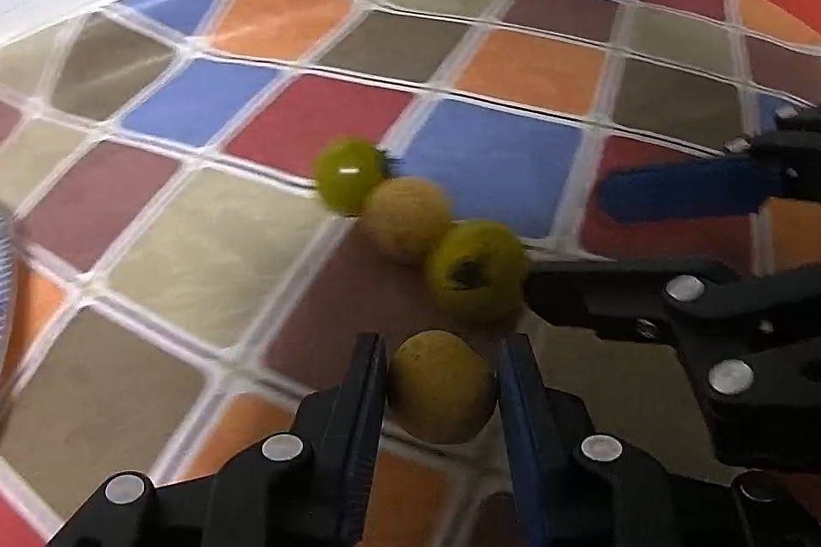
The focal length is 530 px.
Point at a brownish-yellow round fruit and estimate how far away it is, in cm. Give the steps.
Pixel: (405, 217)
Edge pixels: (378, 248), (434, 183)
Size in pixels = √((434 − 378)² + (248 − 183)²) = 86 px
True size ≈ 2.7 cm
Distance from the camera = focal length × true size / size in pixels = 530 × 2.7 / 86 = 16.6 cm
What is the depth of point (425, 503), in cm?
11.9
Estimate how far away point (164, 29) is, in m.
0.26
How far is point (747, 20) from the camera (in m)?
0.31
